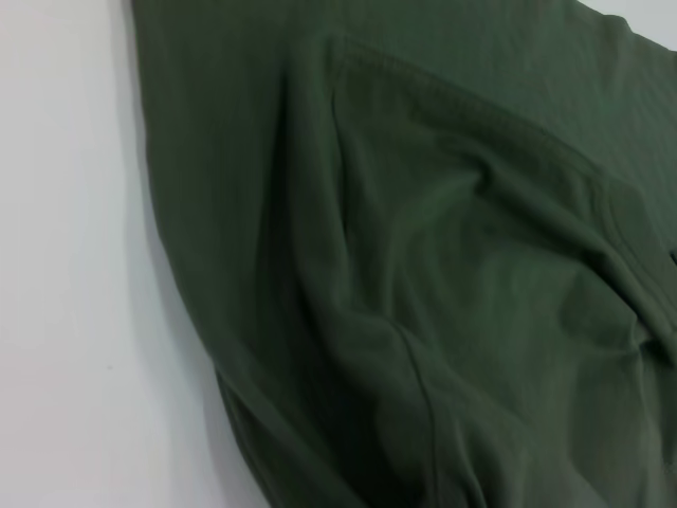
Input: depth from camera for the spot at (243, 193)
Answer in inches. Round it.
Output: Around 10 inches.
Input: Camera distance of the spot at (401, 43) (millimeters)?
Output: Around 339 millimeters.
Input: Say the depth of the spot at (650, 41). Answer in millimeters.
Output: Around 535 millimeters.
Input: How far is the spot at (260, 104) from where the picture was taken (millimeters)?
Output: Around 267 millimeters.
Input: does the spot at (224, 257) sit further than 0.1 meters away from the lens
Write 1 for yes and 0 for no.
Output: 1
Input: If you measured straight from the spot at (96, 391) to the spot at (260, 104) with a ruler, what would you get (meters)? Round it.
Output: Around 0.13 meters.
